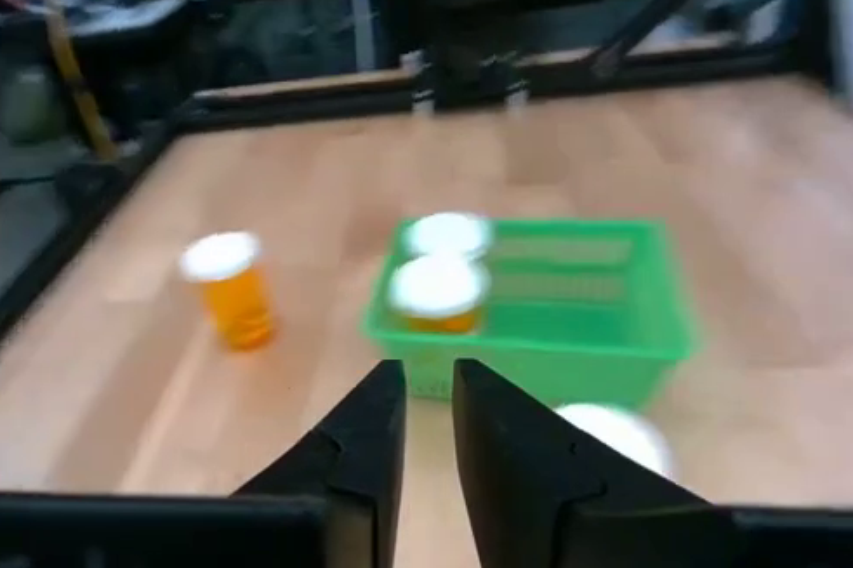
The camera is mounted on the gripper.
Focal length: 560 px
From which side should air be blown at the white cap @ x=223, y=254 to move it away from the photo's middle, left or right?
(A) left
(B) right
(B) right
Which side edge of the frame is the small bright green plastic basket @ x=574, y=315 closest to: left or right?
(A) left
(B) right
(B) right
